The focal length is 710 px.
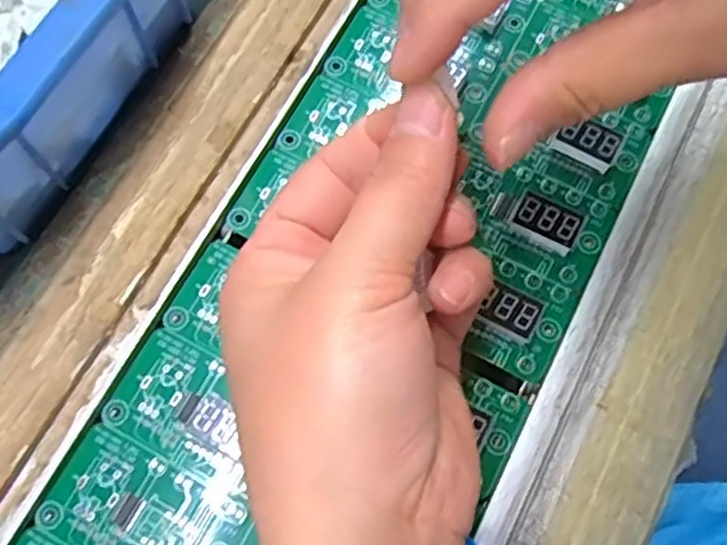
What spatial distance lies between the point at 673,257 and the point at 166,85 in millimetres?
192

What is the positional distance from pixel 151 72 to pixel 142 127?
0.071 ft

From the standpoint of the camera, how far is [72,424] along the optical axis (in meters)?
0.23

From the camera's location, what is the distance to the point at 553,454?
22.7 cm

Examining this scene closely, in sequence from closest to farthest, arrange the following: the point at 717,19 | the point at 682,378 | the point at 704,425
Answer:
the point at 717,19
the point at 682,378
the point at 704,425

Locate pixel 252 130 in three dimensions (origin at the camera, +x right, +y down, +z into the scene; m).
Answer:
(-0.041, -0.053, 0.265)

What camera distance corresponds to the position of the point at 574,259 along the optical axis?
0.26 metres

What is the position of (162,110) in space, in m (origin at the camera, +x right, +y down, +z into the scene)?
(-0.074, -0.060, 0.261)

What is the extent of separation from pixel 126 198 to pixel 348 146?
9.4cm

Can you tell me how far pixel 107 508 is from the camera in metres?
0.23

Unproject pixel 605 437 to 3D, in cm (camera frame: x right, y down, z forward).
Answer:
(7.7, 5.2, 22.4)

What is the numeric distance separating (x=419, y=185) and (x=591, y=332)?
0.10 meters

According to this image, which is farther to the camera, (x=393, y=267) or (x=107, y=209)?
(x=107, y=209)

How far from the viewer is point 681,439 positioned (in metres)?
0.23

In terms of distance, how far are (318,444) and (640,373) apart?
0.426 feet

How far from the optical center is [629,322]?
238 mm

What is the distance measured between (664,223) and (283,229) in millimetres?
140

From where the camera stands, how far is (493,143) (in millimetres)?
176

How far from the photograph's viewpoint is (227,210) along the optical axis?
259mm

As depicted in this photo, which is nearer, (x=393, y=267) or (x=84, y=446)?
(x=393, y=267)

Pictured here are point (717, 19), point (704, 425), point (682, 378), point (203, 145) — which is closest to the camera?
point (717, 19)

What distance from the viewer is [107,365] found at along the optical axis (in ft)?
0.77

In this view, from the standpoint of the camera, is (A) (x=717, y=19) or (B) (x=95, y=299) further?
(B) (x=95, y=299)
